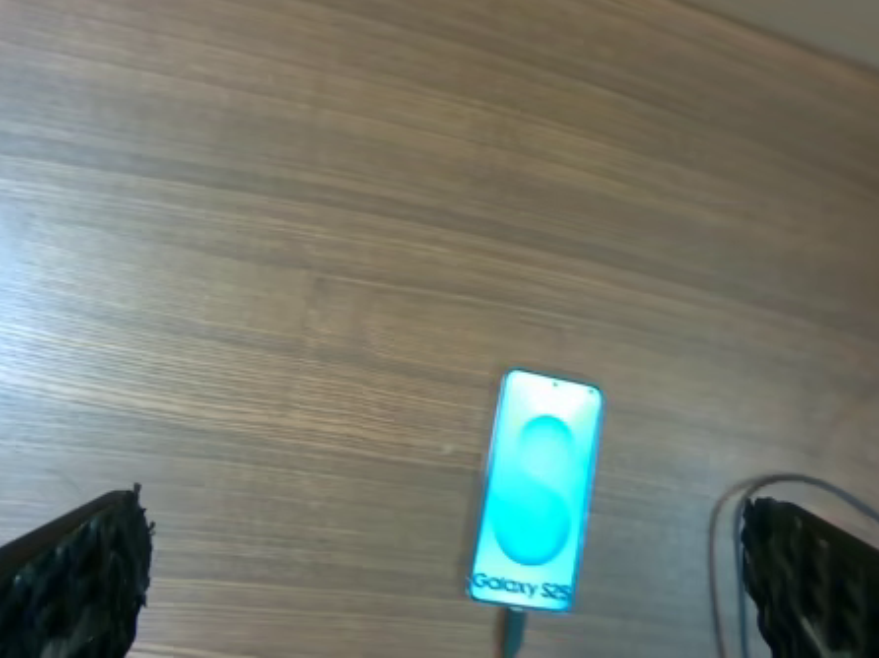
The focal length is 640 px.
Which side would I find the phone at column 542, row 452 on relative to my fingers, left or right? Right.
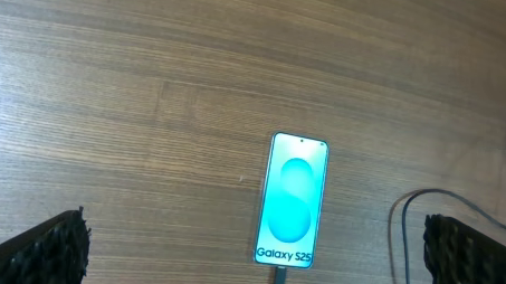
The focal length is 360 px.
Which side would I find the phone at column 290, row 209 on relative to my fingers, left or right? Right.
